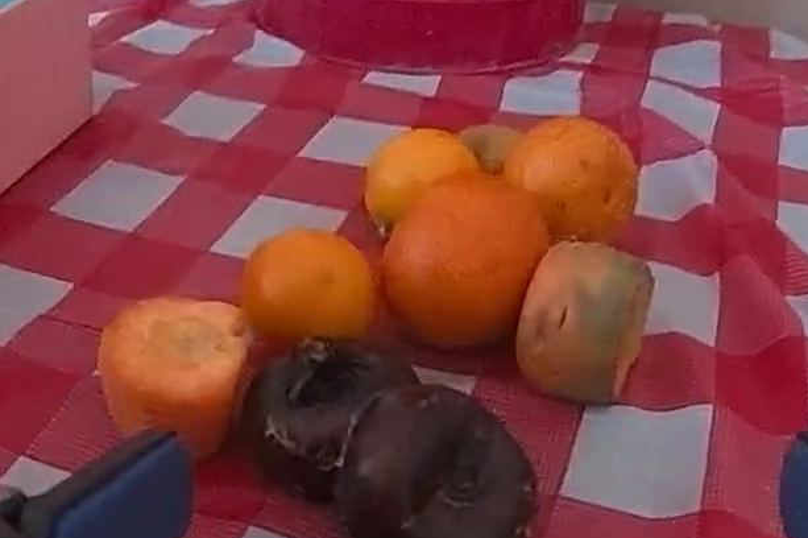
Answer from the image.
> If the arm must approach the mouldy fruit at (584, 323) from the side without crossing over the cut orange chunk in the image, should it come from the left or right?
right
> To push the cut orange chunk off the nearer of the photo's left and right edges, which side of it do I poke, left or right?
right
